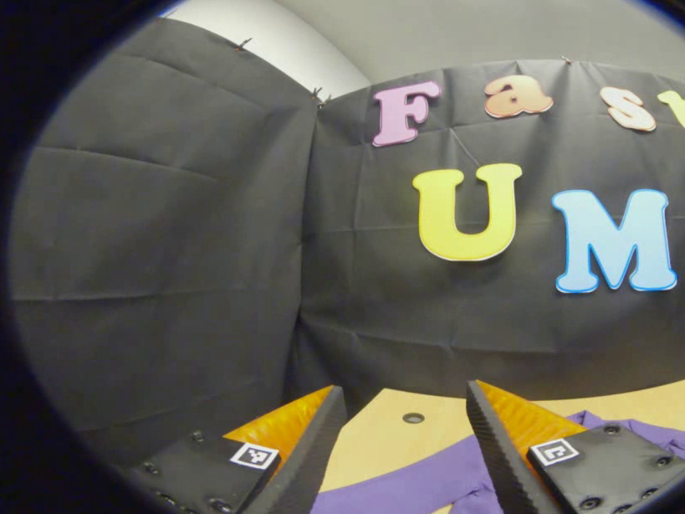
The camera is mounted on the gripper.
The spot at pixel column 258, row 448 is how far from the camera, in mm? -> The camera is 75 millimeters from the spot at pixel column 258, row 448.
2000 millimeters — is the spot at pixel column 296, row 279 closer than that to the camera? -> yes
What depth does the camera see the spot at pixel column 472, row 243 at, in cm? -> About 72.2 centimeters.
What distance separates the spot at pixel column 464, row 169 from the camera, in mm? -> Estimated at 791 millimeters.
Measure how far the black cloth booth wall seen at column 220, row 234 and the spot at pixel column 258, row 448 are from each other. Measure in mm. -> Best guess: 929 millimeters.
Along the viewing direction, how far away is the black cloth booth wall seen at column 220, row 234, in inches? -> It's 35.1 inches away.
